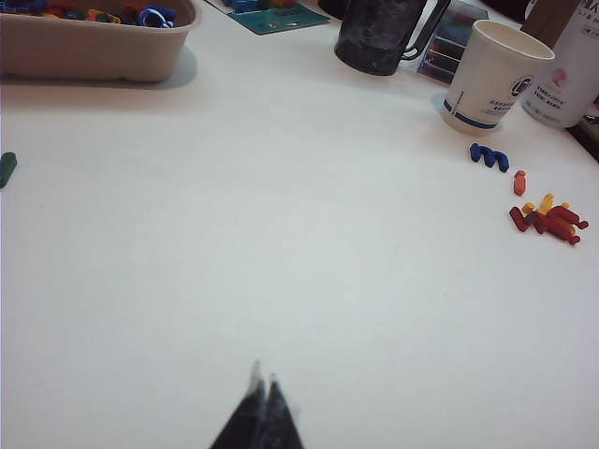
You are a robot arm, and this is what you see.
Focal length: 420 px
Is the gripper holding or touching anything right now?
Nothing that can be seen
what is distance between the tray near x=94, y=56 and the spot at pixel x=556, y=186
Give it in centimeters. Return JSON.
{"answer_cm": 38.8}
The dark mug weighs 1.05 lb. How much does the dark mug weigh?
1.05 lb
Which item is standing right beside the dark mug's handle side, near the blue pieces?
A white paper cup
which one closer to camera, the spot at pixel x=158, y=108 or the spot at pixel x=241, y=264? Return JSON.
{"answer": "spot at pixel x=241, y=264"}
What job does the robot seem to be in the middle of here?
It seems to be sorting small colourful pieces on a white table.
